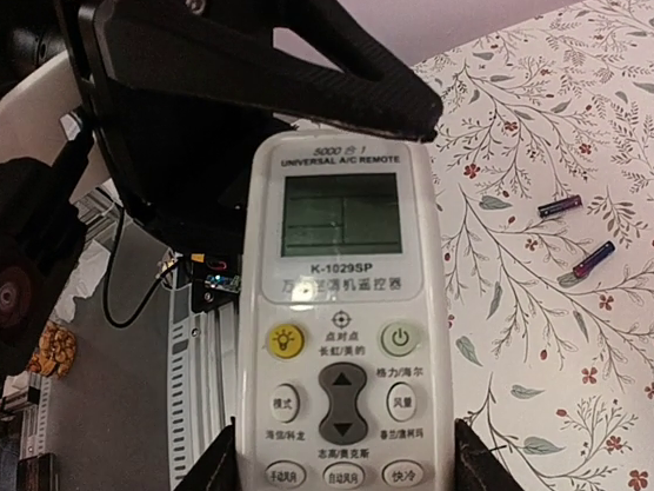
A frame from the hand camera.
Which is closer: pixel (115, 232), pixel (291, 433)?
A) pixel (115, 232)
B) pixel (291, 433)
B)
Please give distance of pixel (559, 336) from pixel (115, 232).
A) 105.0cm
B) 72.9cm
B)
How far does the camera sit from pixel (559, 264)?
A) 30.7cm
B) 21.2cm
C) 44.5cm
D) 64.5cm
A)
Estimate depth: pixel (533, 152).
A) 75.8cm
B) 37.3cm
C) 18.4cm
B)
